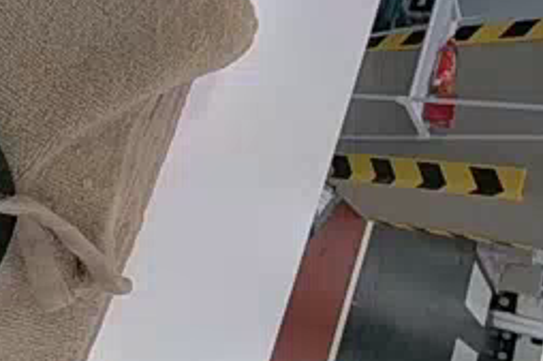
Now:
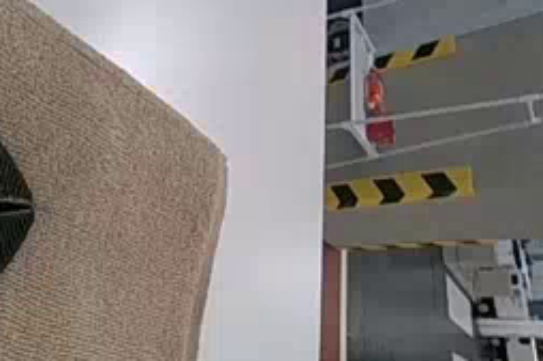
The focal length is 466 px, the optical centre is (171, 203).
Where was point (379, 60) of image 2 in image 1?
[462, 31]
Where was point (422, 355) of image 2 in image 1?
[424, 335]
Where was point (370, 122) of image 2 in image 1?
[430, 102]
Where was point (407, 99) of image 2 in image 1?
[480, 80]
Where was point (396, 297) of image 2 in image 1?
[413, 276]
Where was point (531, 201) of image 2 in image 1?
out of view
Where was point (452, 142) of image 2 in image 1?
[513, 138]
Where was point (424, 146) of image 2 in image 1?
[482, 136]
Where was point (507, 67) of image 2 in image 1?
out of view
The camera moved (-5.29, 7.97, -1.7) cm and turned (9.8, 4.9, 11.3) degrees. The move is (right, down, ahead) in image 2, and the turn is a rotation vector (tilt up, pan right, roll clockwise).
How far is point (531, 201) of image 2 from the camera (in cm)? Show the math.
In image 1: out of view, so can't triangulate
Estimated depth: about 171.6 cm
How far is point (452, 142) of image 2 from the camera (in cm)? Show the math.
In image 1: (513, 138)
Lens distortion: small
Corrected for the turn = (513, 138) rotated by (-9.8, -4.9, -11.3) degrees = (439, 162)
Shift in y = 162 - 142 = 20 px
Pixels from centre = 162 - 203 = -41 px
Depth = (focal length * move down - pixels from centre * move ahead) / shift = (466 * 7.97 - (-41) * (-1.7)) / 20 = (3714.02 - 69.7) / 20 = 3644.32 / 20 = 182.2 cm
